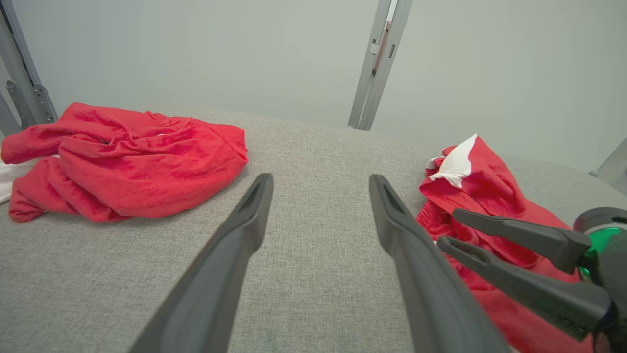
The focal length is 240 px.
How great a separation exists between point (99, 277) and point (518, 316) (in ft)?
1.043

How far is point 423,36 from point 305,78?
1.105 ft

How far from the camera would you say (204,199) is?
9.28 inches

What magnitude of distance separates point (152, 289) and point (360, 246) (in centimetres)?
17.3

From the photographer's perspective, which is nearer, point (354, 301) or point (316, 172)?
point (354, 301)

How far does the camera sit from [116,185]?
0.191 m

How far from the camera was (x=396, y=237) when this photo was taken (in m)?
0.078

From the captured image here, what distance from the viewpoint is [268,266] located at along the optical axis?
0.650 feet

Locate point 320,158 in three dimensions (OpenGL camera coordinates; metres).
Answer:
(0.011, 0.015, -0.339)

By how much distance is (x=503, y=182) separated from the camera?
271mm

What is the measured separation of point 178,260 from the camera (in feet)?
0.627

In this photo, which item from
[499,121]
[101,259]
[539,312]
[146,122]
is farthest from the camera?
[499,121]

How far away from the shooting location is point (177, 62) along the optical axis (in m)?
0.672

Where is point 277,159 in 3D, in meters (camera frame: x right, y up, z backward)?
(-0.048, 0.013, -0.319)

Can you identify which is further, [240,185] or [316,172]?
[316,172]

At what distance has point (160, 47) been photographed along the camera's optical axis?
64.9 cm

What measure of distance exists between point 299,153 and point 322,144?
2.07 inches

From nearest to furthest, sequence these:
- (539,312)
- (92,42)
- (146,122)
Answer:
(539,312)
(146,122)
(92,42)

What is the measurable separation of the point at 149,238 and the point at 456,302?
22.9cm

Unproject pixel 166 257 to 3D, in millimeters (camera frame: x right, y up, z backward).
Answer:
(-119, -72, -192)

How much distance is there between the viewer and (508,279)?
0.417 ft

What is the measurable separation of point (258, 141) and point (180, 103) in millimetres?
534

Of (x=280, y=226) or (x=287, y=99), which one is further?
(x=287, y=99)
